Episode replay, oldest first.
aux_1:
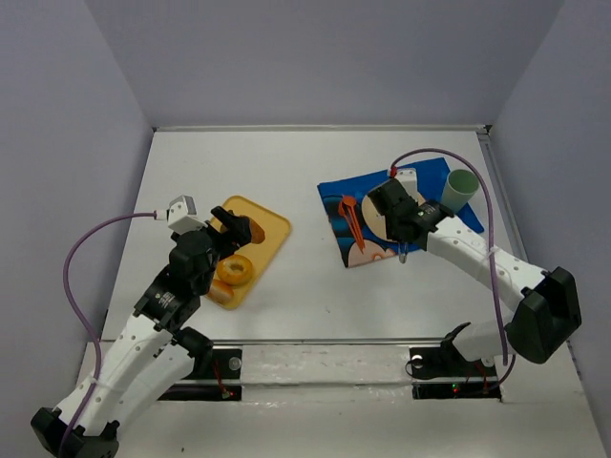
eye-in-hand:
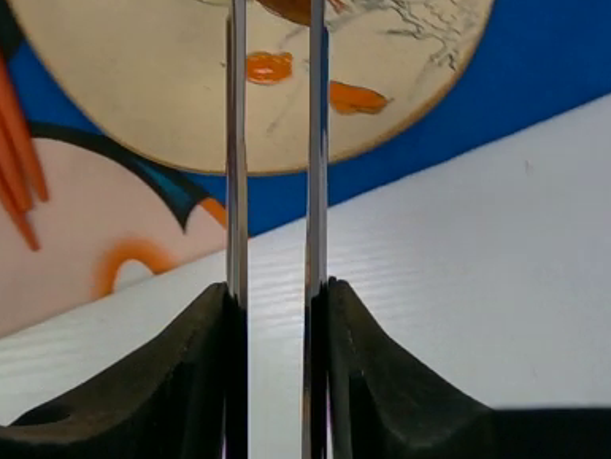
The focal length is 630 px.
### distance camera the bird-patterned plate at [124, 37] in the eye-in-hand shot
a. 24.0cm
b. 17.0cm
a

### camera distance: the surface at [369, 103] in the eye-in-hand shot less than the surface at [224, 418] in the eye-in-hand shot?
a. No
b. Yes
a

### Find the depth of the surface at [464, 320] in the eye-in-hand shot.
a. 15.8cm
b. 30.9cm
b

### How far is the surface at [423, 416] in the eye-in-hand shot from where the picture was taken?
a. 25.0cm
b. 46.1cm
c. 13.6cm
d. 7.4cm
d

